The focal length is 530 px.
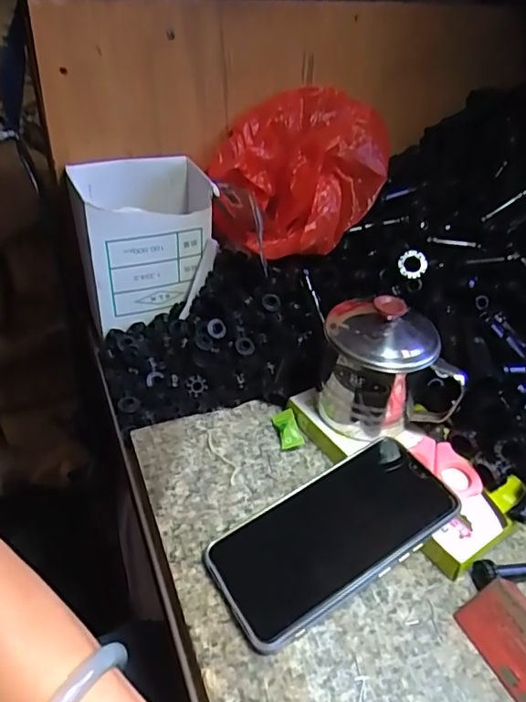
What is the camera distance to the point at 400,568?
1.120 ft

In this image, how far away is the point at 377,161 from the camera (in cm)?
51.4

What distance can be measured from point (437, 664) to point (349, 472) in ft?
0.402

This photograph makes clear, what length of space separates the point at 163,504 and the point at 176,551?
3.9 cm

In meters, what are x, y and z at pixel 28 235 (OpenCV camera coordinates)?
(-0.386, -0.191, 0.875)

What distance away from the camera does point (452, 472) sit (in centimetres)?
38.2

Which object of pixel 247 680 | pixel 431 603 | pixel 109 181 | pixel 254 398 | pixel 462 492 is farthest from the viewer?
pixel 109 181

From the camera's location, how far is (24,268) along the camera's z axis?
0.928 m

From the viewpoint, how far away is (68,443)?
1208 millimetres

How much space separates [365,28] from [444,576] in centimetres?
51.4

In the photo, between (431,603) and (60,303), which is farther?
(60,303)

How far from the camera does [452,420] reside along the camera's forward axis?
39.7 cm

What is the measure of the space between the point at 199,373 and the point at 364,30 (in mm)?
390

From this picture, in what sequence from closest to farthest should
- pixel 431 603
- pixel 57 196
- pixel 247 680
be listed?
pixel 247 680 < pixel 431 603 < pixel 57 196

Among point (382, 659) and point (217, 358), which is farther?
point (217, 358)

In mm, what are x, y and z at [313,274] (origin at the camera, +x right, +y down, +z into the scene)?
(47, -71, 493)

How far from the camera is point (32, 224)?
0.858 m

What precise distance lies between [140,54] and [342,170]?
21.3cm

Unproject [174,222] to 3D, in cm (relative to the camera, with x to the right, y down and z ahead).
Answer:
(-8.1, -11.8, 48.7)

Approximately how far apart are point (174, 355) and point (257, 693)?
0.965ft

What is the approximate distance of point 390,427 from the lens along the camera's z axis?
1.351ft

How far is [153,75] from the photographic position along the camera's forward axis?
0.492m

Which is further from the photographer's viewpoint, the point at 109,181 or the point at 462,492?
the point at 109,181
